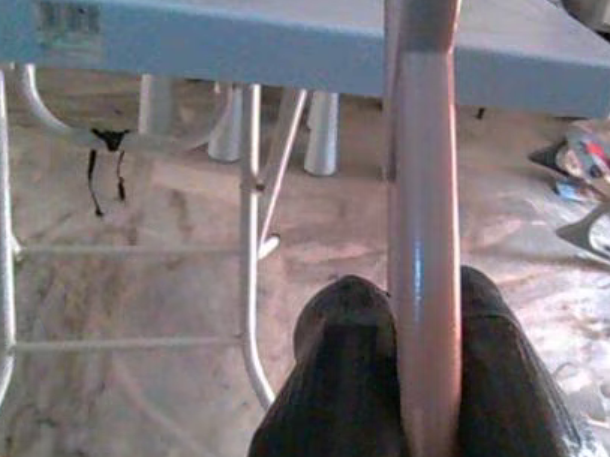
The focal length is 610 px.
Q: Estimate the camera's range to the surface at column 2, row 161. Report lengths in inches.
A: 32.2in
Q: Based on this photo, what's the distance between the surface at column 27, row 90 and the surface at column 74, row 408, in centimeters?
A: 46.7cm
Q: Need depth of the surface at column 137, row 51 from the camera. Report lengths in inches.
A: 12.5in
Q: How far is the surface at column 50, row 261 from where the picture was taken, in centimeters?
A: 118.7cm
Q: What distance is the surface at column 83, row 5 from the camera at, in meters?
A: 0.301m
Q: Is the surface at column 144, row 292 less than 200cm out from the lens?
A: Yep
